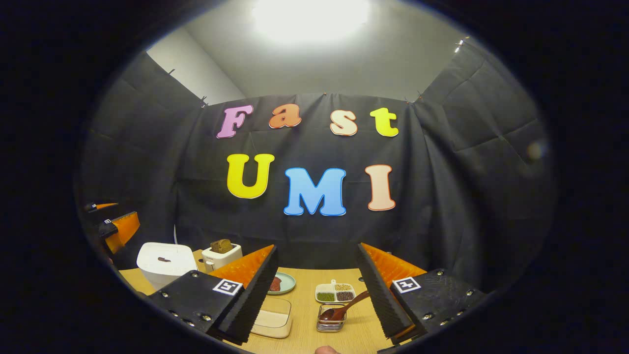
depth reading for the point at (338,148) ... 0.945m
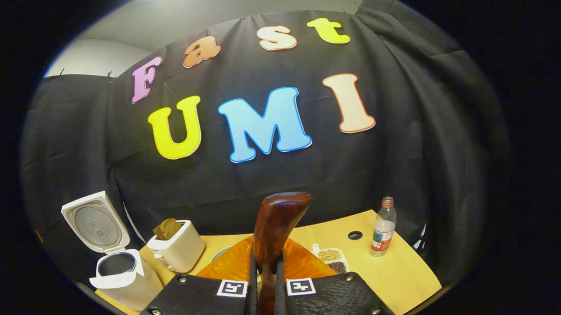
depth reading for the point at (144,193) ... 0.690m
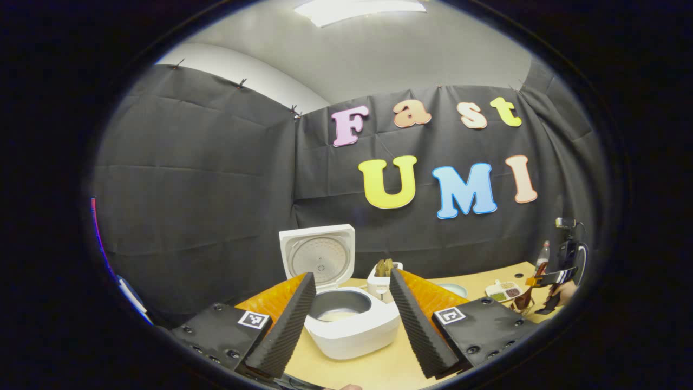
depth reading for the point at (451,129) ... 0.876m
